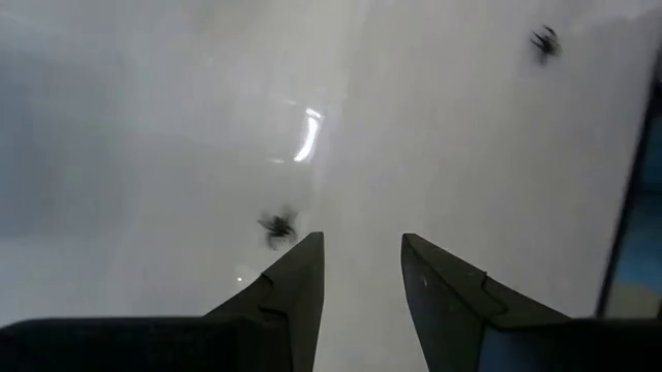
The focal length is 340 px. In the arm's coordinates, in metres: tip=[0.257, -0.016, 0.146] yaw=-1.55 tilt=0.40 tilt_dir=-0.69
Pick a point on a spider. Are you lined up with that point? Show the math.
Spider: at (276, 223)
Where the gripper would land: (295, 205)
Gap right in the image: about -0.014 m
Gap up in the image: about -0.013 m
Image right, in the arm's axes = (cos(yaw), sin(yaw)) = (cos(-1.55), sin(-1.55)) = (0.021, -1.000)
Image up, in the arm's axes = (-sin(yaw), cos(yaw)) = (1.000, 0.021)
Move = gap right * image right + gap up * image up = -0.014 * (0.021, -1.000) + (-0.013) * (1.000, 0.021) = (-0.013, 0.014) m
New position = tip + move = (0.257, -0.016) + (-0.013, 0.014) = (0.244, -0.002) m
Length of the move = sqrt((-0.013)^2 + 0.014^2) = 0.019 m
Lined up (within 0.02 m)? 0.019 < 0.02, so yes
